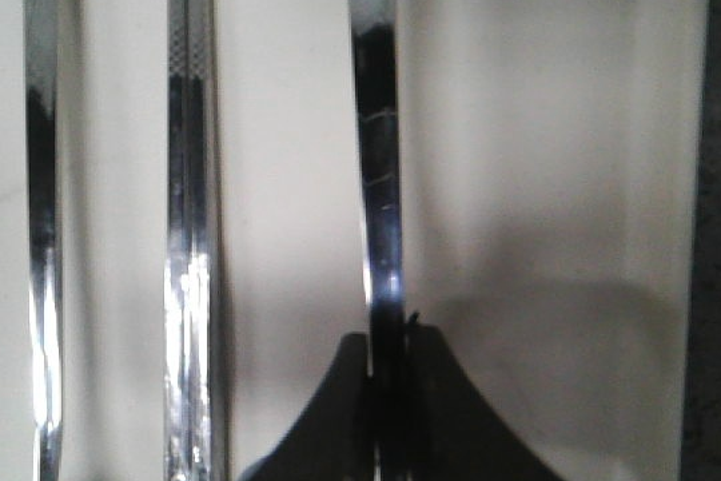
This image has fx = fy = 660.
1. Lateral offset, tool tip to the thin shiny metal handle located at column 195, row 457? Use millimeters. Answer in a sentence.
I need to move sideways to line up with the thin shiny metal handle located at column 195, row 457, and the move is 43 millimeters left.
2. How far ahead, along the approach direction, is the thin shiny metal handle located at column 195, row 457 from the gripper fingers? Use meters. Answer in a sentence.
For the fingertips to be even with the thin shiny metal handle located at column 195, row 457, the arm must advance 0.016 meters.
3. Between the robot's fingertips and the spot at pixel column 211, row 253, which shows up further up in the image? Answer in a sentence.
In the image, the spot at pixel column 211, row 253 appears further up.
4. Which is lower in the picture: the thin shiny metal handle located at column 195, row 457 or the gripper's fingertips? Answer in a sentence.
The thin shiny metal handle located at column 195, row 457 is lower in the picture.
